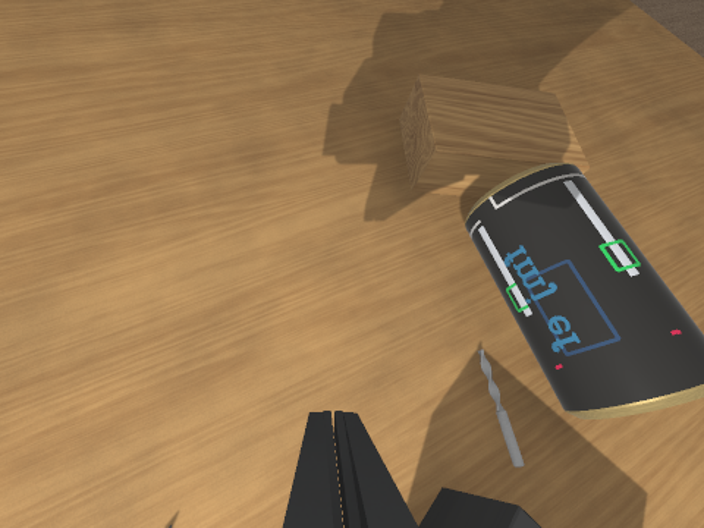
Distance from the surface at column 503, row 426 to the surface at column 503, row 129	0.181 m
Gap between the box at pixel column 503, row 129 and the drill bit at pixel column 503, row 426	0.111 m
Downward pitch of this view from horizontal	59°
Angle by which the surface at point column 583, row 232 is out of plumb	69°
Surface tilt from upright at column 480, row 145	90°
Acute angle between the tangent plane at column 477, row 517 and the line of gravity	0°
